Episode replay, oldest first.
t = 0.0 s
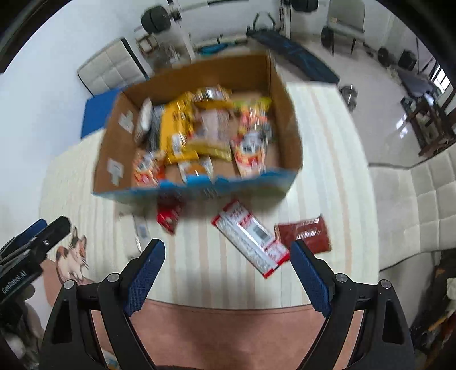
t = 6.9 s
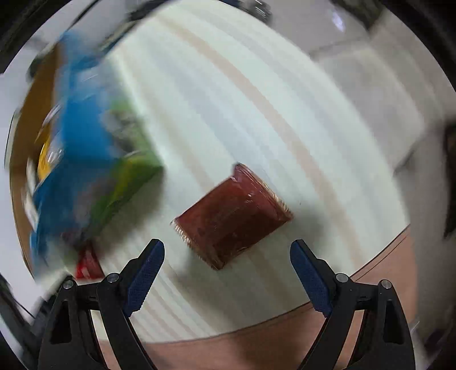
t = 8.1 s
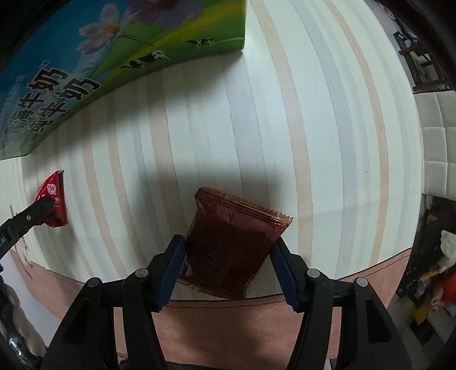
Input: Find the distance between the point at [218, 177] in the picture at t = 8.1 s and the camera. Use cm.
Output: 10.3cm
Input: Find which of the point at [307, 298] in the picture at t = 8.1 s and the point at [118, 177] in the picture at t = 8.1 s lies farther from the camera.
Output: The point at [118, 177] in the picture at t = 8.1 s
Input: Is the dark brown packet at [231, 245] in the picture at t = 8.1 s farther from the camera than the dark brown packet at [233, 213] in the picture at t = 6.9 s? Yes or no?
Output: No
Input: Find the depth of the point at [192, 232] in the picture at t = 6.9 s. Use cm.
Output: 15.9cm
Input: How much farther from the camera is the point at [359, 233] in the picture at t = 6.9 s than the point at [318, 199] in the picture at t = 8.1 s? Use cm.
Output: 3.4cm
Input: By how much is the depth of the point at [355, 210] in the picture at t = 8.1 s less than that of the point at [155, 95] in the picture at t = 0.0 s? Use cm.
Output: 23.4cm
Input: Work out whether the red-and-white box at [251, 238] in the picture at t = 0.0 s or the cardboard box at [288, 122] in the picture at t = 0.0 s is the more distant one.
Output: The red-and-white box
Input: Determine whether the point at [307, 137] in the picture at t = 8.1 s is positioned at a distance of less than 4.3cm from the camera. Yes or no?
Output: No
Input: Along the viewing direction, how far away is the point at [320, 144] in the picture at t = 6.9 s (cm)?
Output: 14.1cm
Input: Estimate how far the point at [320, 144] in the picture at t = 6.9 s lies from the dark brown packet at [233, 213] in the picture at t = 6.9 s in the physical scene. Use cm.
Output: 10.3cm
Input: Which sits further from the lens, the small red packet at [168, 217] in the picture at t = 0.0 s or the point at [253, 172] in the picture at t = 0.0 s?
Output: The small red packet at [168, 217] in the picture at t = 0.0 s
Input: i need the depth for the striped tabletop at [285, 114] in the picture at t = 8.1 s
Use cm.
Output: 9.2cm
